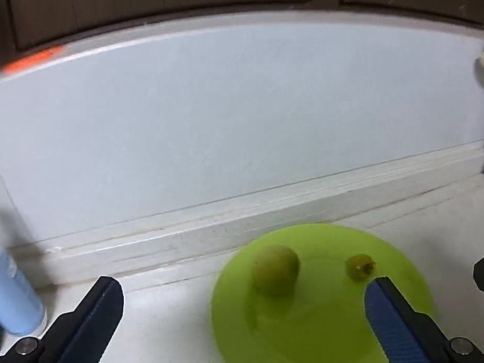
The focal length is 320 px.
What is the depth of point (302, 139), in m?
0.350
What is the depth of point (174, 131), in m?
0.302
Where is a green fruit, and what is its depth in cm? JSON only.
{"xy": [274, 264], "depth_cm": 29.8}
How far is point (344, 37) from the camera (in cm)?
29.6
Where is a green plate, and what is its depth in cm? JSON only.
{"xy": [306, 349], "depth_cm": 26.4}
